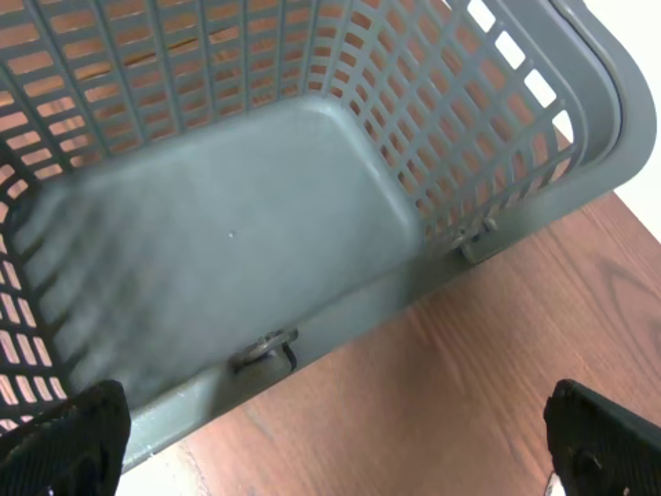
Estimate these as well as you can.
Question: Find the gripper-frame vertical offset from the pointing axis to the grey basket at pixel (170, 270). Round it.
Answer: Down: 13 centimeters.

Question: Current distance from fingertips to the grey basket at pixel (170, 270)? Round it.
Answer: 35 centimeters.

